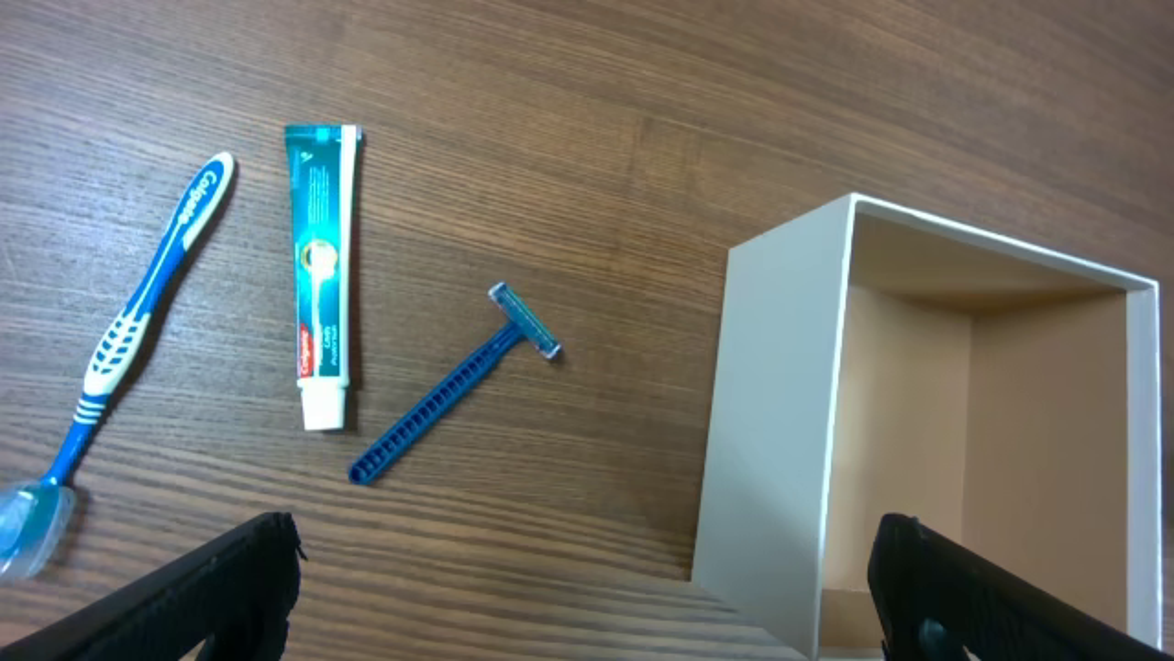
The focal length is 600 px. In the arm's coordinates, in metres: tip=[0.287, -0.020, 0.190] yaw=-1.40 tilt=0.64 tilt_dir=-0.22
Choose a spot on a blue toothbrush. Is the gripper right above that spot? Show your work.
Blue toothbrush: pixel (136, 314)
Spot straight below the gripper: (471, 455)
Error right in the picture: about -0.142 m
Error up in the picture: about 0.060 m
Picture right, in the arm's axes = (cos(yaw), sin(yaw)) = (cos(-1.40), sin(-1.40)) = (0.170, -0.985)
Picture up, in the arm's axes = (-sin(yaw), cos(yaw)) = (0.985, 0.170)
Move = error right * picture right + error up * picture up = -0.142 * (0.170, -0.985) + 0.060 * (0.985, 0.170) = (0.035, 0.150) m
Goal = tip + move = (0.287, -0.020) + (0.035, 0.150) = (0.322, 0.130) m
Length of the move = sqrt(0.035^2 + 0.150^2) = 0.154 m
Lined up (within 0.02 m)? 0.154 >= 0.02, so no
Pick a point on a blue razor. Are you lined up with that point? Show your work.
Blue razor: pixel (459, 382)
Spot straight below the gripper: (471, 455)
Error right in the picture: about -0.007 m
Error up in the picture: about 0.035 m
Picture right, in the arm's axes = (cos(yaw), sin(yaw)) = (cos(-1.40), sin(-1.40)) = (0.170, -0.985)
Picture up, in the arm's axes = (-sin(yaw), cos(yaw)) = (0.985, 0.170)
Move = error right * picture right + error up * picture up = -0.007 * (0.170, -0.985) + 0.035 * (0.985, 0.170) = (0.033, 0.013) m
Goal = tip + move = (0.287, -0.020) + (0.033, 0.013) = (0.320, -0.007) m
Length of the move = sqrt(0.033^2 + 0.013^2) = 0.035 m
Lined up (within 0.02 m)? 0.035 >= 0.02, so no
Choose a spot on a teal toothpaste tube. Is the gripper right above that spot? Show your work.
Teal toothpaste tube: pixel (323, 272)
Spot straight below the gripper: (471, 455)
Error right in the picture: about -0.069 m
Error up in the picture: about 0.081 m
Picture right, in the arm's axes = (cos(yaw), sin(yaw)) = (cos(-1.40), sin(-1.40)) = (0.170, -0.985)
Picture up, in the arm's axes = (-sin(yaw), cos(yaw)) = (0.985, 0.170)
Move = error right * picture right + error up * picture up = -0.069 * (0.170, -0.985) + 0.081 * (0.985, 0.170) = (0.068, 0.082) m
Goal = tip + move = (0.287, -0.020) + (0.068, 0.082) = (0.355, 0.062) m
Length of the move = sqrt(0.068^2 + 0.082^2) = 0.107 m
Lined up (within 0.02 m)? 0.107 >= 0.02, so no
